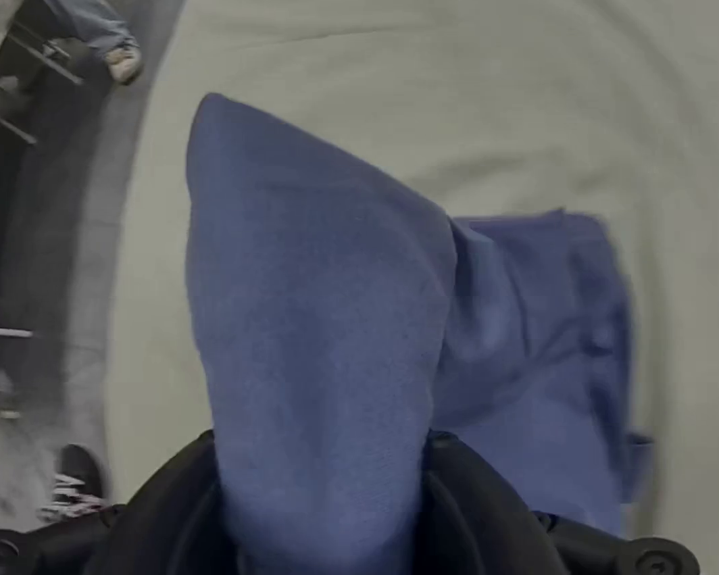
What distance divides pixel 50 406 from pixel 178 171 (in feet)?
3.353

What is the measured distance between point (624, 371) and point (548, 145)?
0.451 feet

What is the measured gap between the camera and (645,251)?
0.605 feet

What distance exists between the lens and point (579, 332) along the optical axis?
17.6cm

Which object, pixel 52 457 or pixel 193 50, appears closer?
pixel 193 50

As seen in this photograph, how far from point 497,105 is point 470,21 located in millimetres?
83

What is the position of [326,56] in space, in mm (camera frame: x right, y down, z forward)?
(-23, -171, 250)

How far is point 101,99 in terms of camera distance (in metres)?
0.955

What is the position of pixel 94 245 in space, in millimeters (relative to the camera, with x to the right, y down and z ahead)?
(-706, -101, 862)

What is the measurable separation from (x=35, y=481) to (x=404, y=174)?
4.509 ft

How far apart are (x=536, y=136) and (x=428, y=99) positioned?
0.074 meters

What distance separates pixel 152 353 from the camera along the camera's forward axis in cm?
24.5

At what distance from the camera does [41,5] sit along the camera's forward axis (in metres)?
0.610

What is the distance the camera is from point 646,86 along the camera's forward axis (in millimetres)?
199

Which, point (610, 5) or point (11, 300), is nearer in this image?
point (610, 5)

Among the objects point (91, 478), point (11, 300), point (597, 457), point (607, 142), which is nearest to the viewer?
point (597, 457)

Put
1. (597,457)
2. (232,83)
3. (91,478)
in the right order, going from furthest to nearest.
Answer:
(91,478) > (232,83) > (597,457)

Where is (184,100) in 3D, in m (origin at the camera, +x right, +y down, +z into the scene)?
(-0.146, -0.156, 0.273)

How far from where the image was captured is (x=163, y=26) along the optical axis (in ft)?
3.157

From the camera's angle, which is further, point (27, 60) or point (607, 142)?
point (27, 60)

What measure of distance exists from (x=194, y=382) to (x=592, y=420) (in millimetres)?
237

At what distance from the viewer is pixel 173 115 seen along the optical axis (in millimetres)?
274

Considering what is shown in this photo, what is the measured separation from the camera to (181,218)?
25.4cm
